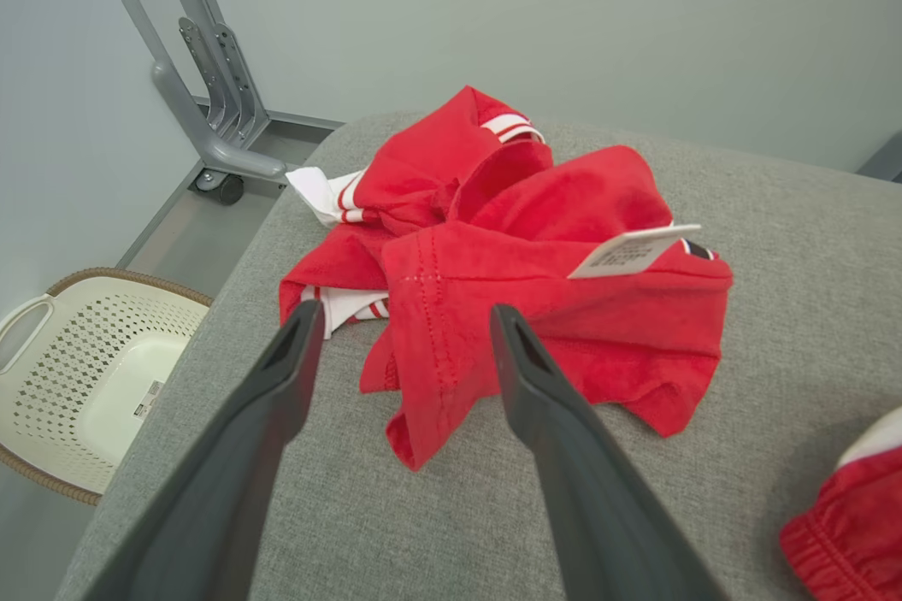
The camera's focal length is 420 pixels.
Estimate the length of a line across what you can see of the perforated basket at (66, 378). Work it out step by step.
Real size ≈ 25.6 cm
Opposite edges: (15, 469), (128, 272)
Size in the image = √((128 - 15)² + (469 - 272)²) = 227 px
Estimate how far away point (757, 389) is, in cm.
17.2
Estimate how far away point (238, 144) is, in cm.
74.4
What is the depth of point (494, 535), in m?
0.16
